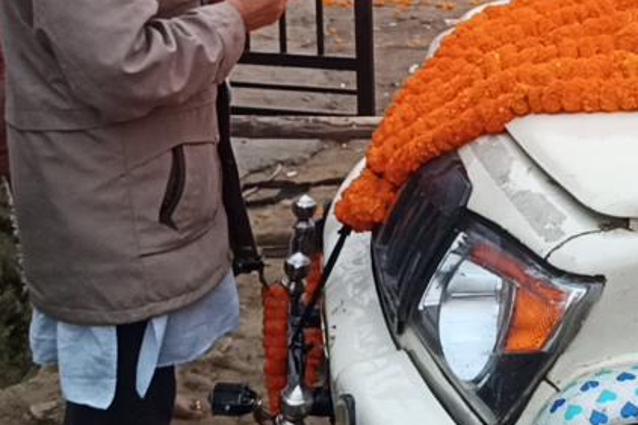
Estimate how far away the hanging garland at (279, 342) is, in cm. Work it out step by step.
Endpoints: (319, 253), (273, 413)
True size ≈ 34.4 cm
Size in pixels = √((319 − 273)² + (413 − 253)²) = 166 px
Focal length ≈ 1140 px
Distance from the camera = focal length × true size / size in pixels = 1140 × 34.4 / 166 = 236.2 cm
